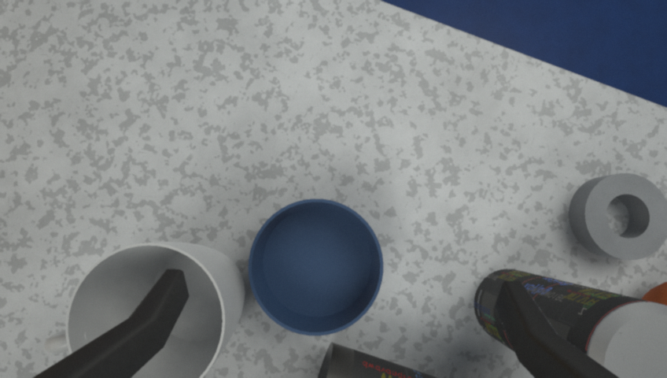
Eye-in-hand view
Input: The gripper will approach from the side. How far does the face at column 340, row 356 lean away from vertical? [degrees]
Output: Around 23°
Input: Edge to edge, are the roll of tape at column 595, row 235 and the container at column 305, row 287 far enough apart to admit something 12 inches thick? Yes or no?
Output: No
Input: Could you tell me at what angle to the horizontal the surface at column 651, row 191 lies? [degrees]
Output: Around 0°
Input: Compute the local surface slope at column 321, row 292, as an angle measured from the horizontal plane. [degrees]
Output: Around 0°
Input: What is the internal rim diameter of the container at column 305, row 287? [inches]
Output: Around 3 inches
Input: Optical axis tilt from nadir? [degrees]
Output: Around 5°
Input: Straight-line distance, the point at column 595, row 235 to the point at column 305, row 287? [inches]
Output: Around 8 inches
